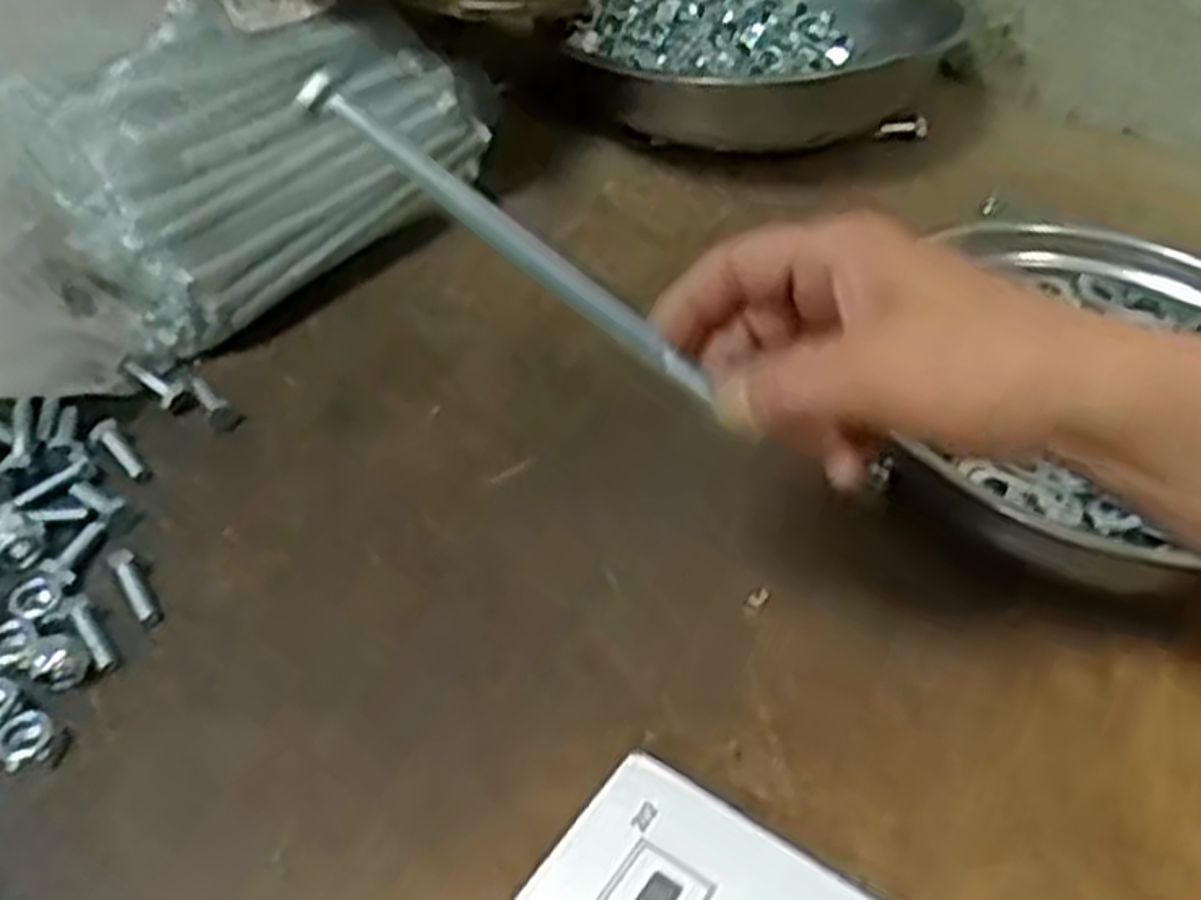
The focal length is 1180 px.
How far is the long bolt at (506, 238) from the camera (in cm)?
35.4
